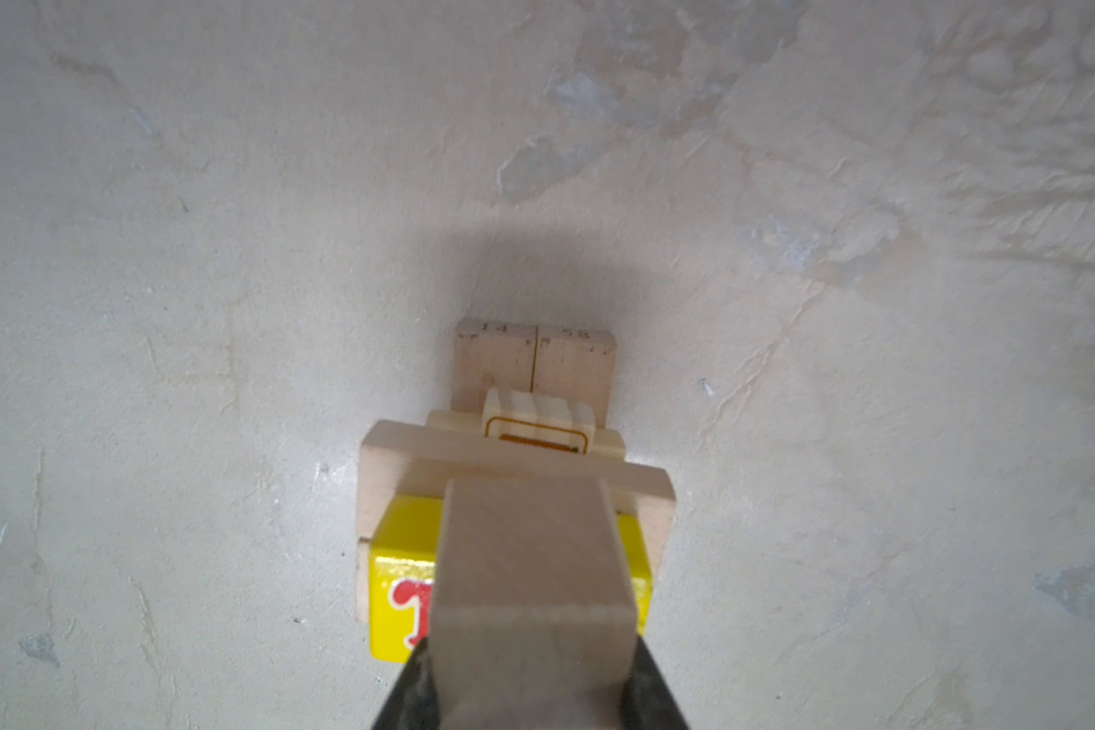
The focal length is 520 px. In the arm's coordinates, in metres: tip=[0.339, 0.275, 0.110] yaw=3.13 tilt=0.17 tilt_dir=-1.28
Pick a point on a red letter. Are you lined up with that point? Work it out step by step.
Red letter: pixel (405, 600)
Where the gripper would land: (521, 673)
Error right in the image ≈ -0.025 m
Error up in the image ≈ 0.002 m
Image right, in the arm's axes = (cos(yaw), sin(yaw)) = (cos(3.13), sin(3.13)) = (-1.000, 0.012)
Image up, in the arm's axes = (-sin(yaw), cos(yaw)) = (-0.012, -1.000)
Move = error right · image right + error up · image up = -0.025 · (-1.000, 0.012) + 0.002 · (-0.012, -1.000) = (0.025, -0.002) m
Target = tip + move = (0.339, 0.275) + (0.025, -0.002) = (0.364, 0.273) m
Distance to move = √(0.025² + (-0.002)²) = 0.025 m
Lined up (within 0.02 m)? 0.025 ≥ 0.02, so no
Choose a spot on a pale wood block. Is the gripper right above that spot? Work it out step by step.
Pale wood block: pixel (532, 562)
Where the gripper would land: (521, 673)
Error right in the image ≈ 0.003 m
Error up in the image ≈ 0.026 m
Image right, in the arm's axes = (cos(yaw), sin(yaw)) = (cos(3.13), sin(3.13)) = (-1.000, 0.012)
Image up, in the arm's axes = (-sin(yaw), cos(yaw)) = (-0.012, -1.000)
Move = error right · image right + error up · image up = 0.003 · (-1.000, 0.012) + 0.026 · (-0.012, -1.000) = (-0.003, -0.026) m
Target = tip + move = (0.339, 0.275) + (-0.003, -0.026) = (0.336, 0.249) m
Distance to move = √((-0.003)² + (-0.026)²) = 0.026 m
Lined up (within 0.02 m)? 0.026 ≥ 0.02, so no
